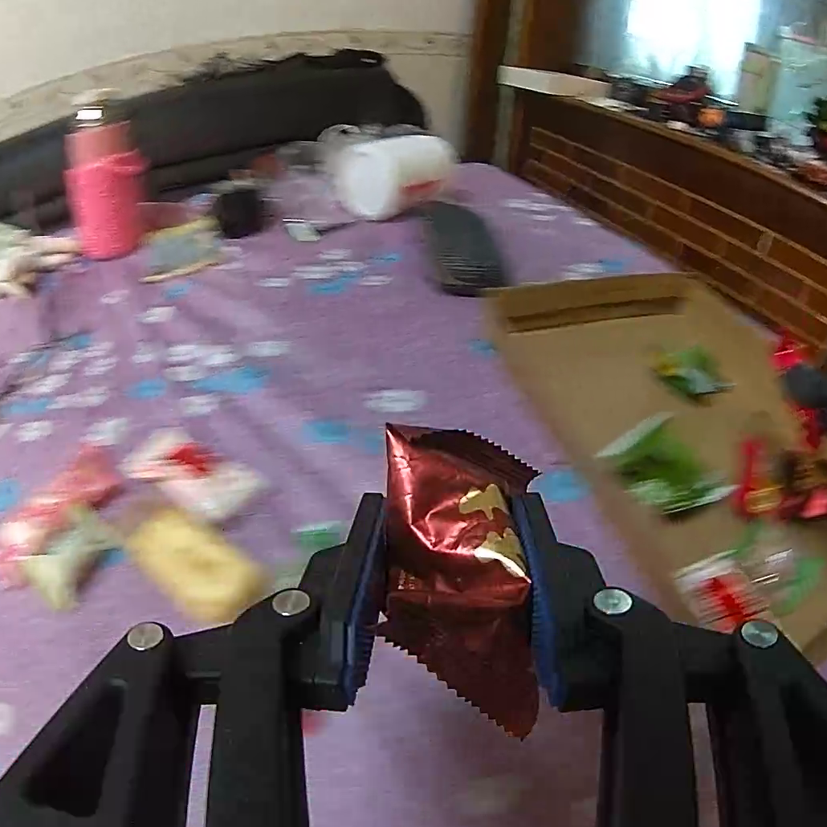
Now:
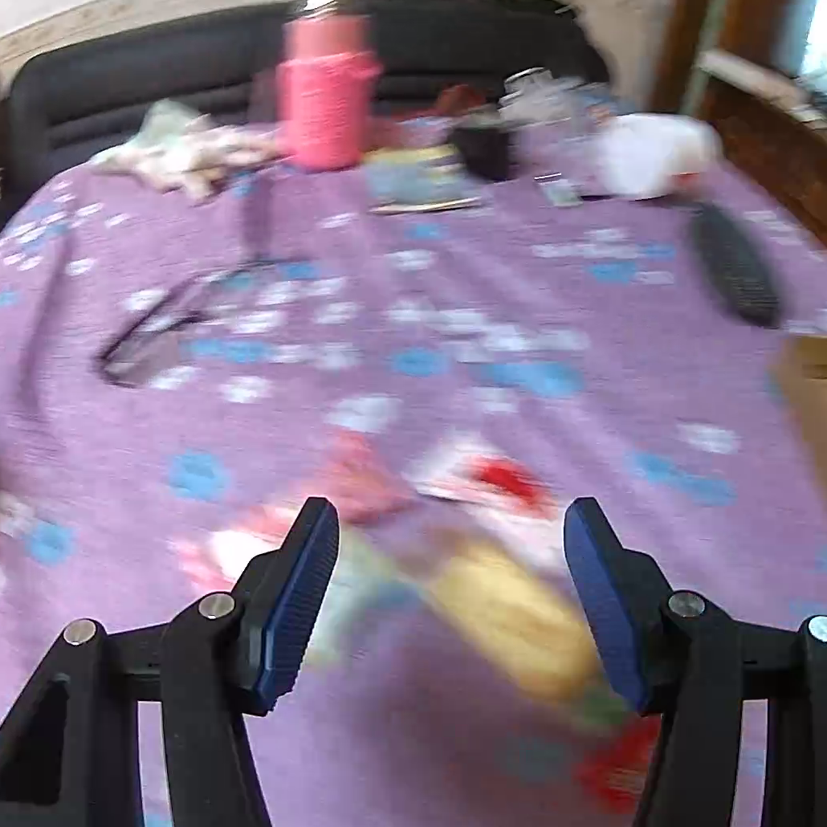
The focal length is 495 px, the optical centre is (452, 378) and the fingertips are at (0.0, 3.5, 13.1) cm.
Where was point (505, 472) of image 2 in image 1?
[188, 452]
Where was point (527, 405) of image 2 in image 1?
[225, 403]
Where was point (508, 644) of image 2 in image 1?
[184, 579]
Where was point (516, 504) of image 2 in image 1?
[194, 474]
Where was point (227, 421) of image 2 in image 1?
[22, 455]
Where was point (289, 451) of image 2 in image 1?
[56, 467]
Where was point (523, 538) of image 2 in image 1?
[198, 498]
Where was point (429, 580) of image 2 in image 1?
[132, 538]
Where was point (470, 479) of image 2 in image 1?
[164, 462]
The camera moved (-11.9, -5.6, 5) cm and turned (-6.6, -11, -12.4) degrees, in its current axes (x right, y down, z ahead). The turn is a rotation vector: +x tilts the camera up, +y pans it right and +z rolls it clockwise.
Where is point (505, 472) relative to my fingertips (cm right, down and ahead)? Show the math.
Same point in image 1: (188, 452)
Lens distortion: too large to triangulate
Depth: about 20.8 cm
Right of the camera = (x - centre x) * depth / focal length = (505 - 452) * 20.8 / 495 = 2.2 cm
Down from the camera = (y - centre y) * depth / focal length = (472 - 378) * 20.8 / 495 = 3.9 cm
From the fingertips = (right, down, depth) - fingertips = (2.2, 3.9, 20.8) - (0.0, 3.5, 13.1) = (2.2, 0.4, 7.7) cm
Is that point where the fingertips would close? no
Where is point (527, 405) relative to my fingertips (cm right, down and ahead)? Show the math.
Same point in image 1: (225, 403)
Lens distortion: too large to triangulate
Depth: about 25.0 cm
Right of the camera = (x - centre x) * depth / focal length = (527 - 452) * 25.0 / 495 = 3.8 cm
Down from the camera = (y - centre y) * depth / focal length = (405 - 378) * 25.0 / 495 = 1.4 cm
From the fingertips = (right, down, depth) - fingertips = (3.8, 1.4, 25.0) - (0.0, 3.5, 13.1) = (3.8, -2.1, 11.9) cm
Is that point where the fingertips would close? no
